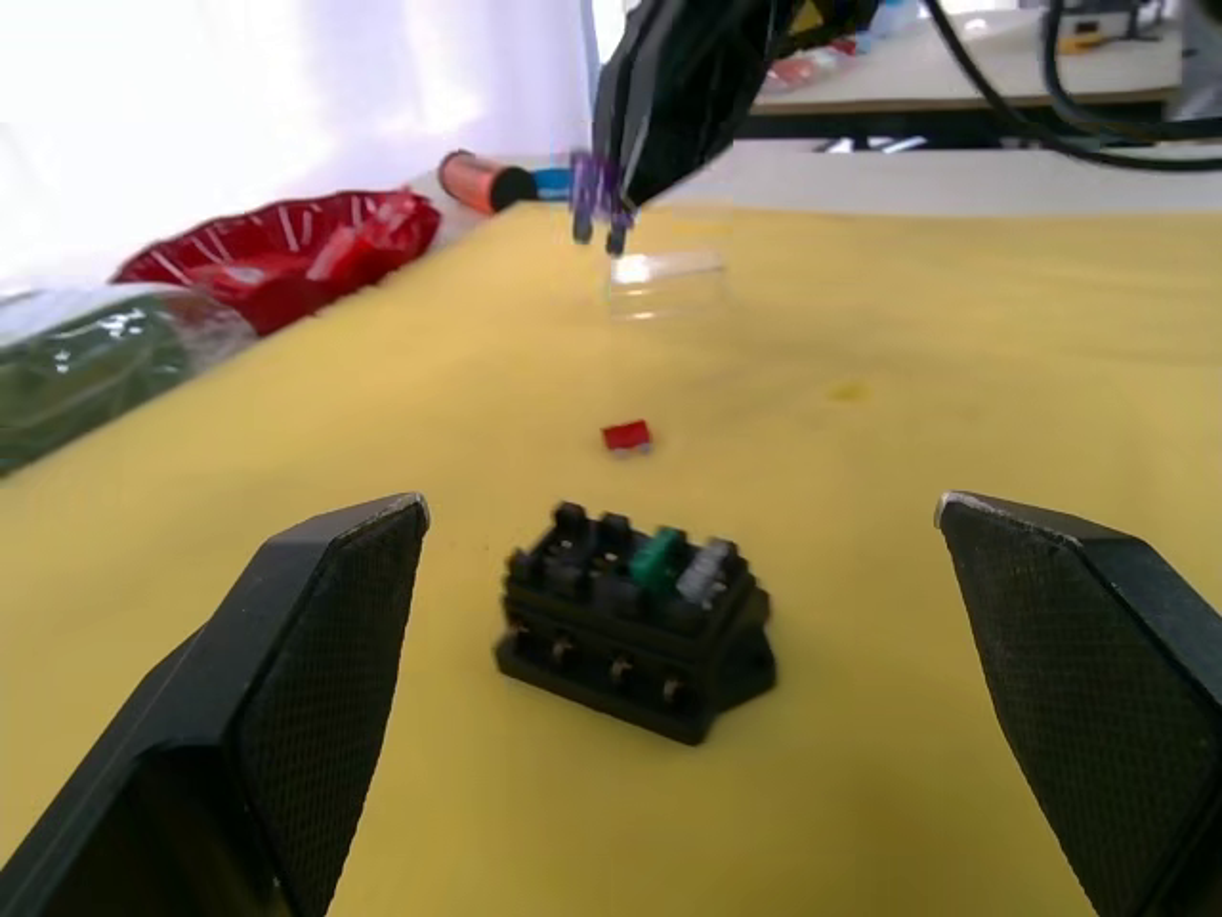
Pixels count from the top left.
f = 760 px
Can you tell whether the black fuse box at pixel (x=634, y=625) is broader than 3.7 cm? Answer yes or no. Yes.
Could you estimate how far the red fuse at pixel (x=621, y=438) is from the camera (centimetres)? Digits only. 30
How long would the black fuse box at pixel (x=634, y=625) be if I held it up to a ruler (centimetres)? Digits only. 7
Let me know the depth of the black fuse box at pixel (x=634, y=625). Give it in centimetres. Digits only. 19
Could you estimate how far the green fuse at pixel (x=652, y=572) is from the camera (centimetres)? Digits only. 19
